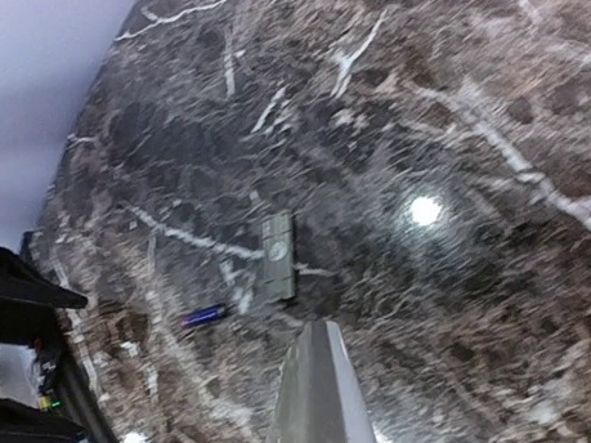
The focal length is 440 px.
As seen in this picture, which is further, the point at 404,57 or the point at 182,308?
the point at 182,308

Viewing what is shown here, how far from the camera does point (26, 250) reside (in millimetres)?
642

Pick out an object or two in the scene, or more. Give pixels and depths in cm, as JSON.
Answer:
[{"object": "small grey battery cover", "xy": [280, 255], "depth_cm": 27.5}]

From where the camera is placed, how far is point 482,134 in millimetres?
211

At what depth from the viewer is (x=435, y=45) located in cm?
24.2

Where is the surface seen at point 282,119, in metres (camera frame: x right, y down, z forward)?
(-0.009, -0.073, 0.308)

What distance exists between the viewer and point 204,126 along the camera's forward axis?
0.368 meters

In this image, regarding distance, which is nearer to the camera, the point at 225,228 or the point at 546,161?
the point at 546,161

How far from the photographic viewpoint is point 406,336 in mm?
212

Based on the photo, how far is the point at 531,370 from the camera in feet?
0.554

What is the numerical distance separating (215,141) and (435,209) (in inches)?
7.87

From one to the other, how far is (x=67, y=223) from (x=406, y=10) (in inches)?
18.86

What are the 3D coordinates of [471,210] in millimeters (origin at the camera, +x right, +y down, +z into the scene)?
(87, -6, 206)

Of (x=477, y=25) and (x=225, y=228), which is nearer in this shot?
(x=477, y=25)

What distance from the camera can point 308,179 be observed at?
27.9cm

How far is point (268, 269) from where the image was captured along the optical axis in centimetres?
27.8

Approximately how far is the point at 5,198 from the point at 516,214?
0.718 meters

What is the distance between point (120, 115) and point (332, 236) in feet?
1.190
